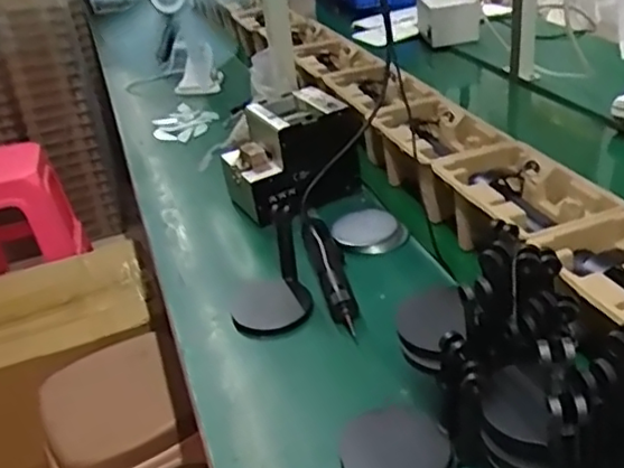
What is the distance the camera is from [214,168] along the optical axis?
1201mm

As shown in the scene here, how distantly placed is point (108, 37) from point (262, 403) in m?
1.728

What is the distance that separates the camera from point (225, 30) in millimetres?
1820

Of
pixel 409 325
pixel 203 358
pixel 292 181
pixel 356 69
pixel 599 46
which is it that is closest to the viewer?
pixel 409 325

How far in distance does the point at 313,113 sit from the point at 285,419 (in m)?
0.504

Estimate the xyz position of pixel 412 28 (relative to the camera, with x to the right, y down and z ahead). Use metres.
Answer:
(0.273, -0.557, 1.806)

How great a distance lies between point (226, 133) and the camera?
4.382 ft

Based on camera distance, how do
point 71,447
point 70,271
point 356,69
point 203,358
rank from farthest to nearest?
point 70,271
point 356,69
point 71,447
point 203,358

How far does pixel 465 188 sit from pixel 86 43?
205.7 cm

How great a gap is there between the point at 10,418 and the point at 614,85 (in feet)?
4.657

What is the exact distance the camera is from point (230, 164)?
106.6cm

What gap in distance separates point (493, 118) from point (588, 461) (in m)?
1.488

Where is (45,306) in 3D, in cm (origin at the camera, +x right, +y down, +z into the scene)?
(-59.6, 16.2, 153.1)

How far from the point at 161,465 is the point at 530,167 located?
2.419 feet

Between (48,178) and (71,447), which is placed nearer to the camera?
(71,447)

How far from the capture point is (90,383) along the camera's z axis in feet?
3.979

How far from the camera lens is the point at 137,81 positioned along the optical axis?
1.703m

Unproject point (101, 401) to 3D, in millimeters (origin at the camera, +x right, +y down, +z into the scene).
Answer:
(-362, 289, 1174)

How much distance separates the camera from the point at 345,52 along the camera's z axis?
4.666 feet

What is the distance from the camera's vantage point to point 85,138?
2.490 meters

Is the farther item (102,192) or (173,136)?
(102,192)

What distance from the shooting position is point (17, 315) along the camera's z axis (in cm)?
151.6

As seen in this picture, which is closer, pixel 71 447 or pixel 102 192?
pixel 71 447
